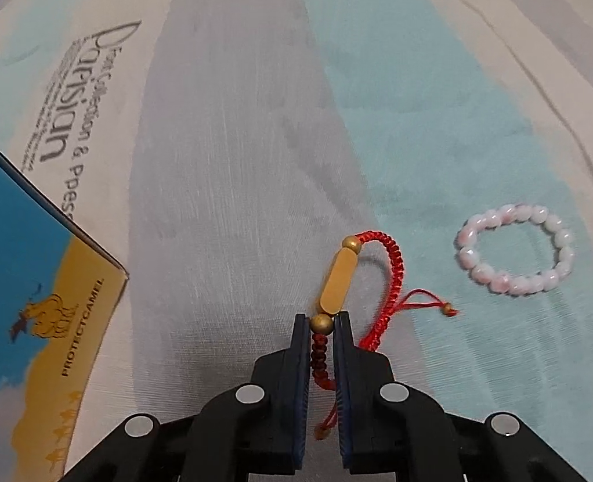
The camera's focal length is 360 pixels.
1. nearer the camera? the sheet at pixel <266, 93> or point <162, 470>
point <162, 470>
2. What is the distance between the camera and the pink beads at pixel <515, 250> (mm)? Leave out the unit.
183
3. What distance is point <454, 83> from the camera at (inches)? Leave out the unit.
9.8
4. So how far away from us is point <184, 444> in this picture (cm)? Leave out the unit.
6.9
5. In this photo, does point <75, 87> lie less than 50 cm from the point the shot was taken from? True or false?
true
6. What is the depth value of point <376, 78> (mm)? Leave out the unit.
250
